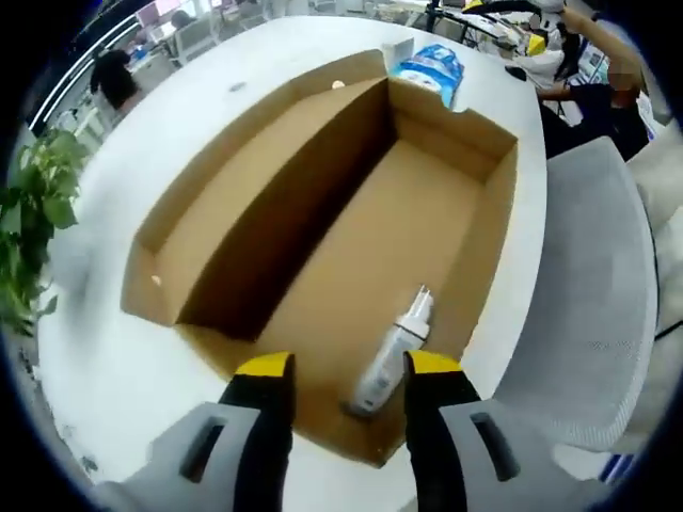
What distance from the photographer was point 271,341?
18.4cm

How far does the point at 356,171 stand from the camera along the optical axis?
0.238 m

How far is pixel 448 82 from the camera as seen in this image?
272mm

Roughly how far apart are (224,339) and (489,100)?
1.856 feet

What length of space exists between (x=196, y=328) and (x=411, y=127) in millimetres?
287

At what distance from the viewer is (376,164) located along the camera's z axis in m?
0.245

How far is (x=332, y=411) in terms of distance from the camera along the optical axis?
0.452 ft

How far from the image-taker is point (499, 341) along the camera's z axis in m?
0.185

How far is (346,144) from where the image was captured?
194mm

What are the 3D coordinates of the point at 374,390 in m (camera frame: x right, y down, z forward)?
(0.018, 0.102, 0.147)

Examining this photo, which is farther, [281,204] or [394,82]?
[394,82]

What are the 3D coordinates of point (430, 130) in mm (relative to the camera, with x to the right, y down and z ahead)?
(92, -141, 218)

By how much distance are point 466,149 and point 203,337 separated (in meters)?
0.299

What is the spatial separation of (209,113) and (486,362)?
0.559 meters

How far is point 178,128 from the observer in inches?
11.55

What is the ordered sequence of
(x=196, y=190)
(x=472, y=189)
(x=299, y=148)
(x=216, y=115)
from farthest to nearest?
(x=216, y=115) → (x=472, y=189) → (x=196, y=190) → (x=299, y=148)

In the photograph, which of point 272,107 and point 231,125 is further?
point 272,107

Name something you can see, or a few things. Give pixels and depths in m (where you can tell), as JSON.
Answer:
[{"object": "open shoe box", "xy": [486, 229], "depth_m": 0.165}, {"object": "blue wet-wipe pack", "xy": [432, 69], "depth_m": 0.279}, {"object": "small white spray bottle", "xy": [391, 353], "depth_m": 0.157}, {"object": "white tabletop", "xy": [139, 352]}, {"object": "green plant", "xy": [27, 219]}]
